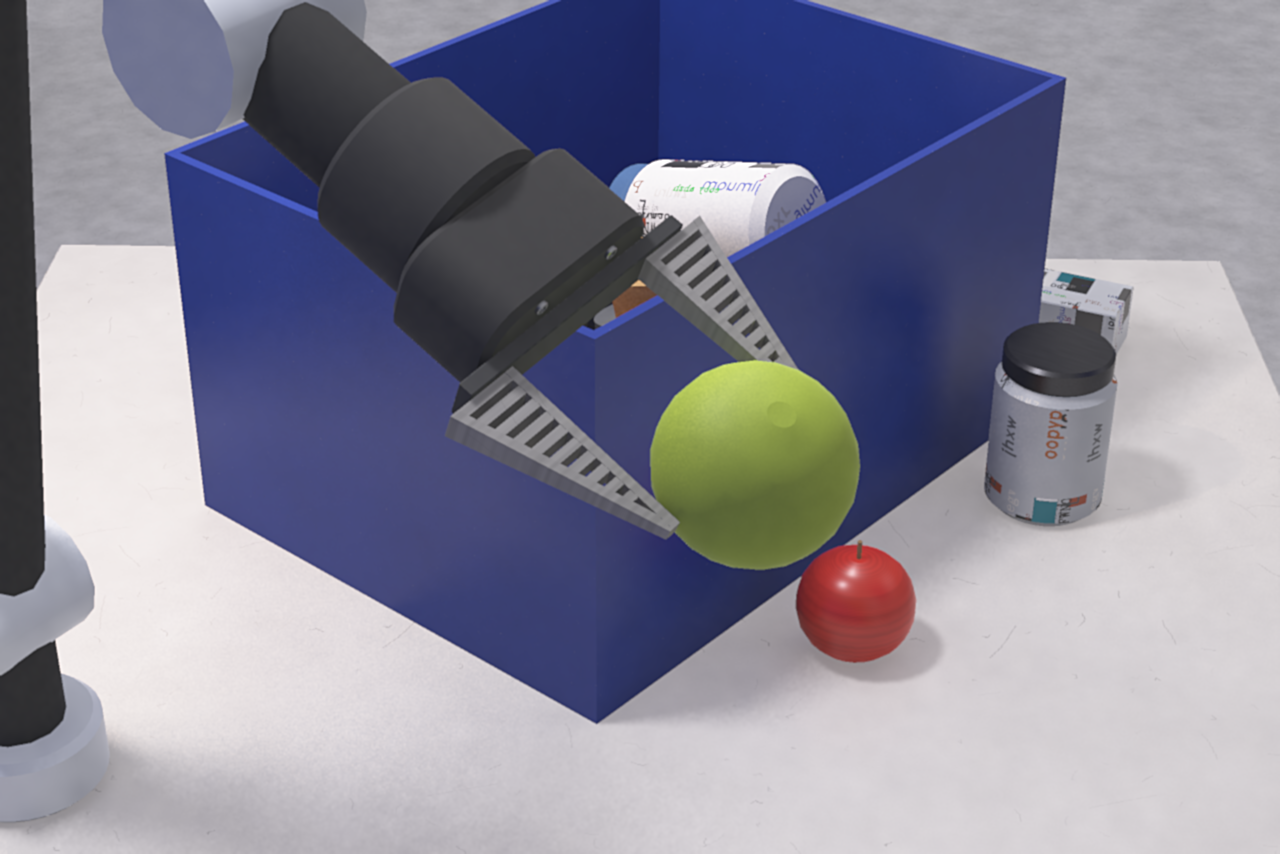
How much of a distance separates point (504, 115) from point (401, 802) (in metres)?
0.47

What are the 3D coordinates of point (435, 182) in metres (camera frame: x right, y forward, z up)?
(-0.065, 0.709, 0.078)

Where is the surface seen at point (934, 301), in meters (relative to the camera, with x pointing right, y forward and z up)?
(0.162, 1.227, 0.069)

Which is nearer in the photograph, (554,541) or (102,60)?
(554,541)

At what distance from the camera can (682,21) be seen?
1422mm

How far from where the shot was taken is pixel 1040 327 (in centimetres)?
125.3

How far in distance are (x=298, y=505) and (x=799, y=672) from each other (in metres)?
0.29

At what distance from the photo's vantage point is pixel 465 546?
1123 mm

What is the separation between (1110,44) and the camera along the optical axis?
12.471 feet

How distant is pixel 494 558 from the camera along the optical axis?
43.75 inches

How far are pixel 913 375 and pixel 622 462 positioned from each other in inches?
10.00

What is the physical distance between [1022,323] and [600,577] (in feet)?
1.24

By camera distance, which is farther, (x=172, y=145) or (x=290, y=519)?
(x=172, y=145)

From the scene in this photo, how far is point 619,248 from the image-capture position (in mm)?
732

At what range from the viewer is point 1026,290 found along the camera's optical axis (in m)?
1.31

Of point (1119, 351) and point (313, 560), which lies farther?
point (1119, 351)

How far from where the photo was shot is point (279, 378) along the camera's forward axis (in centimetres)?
117.4
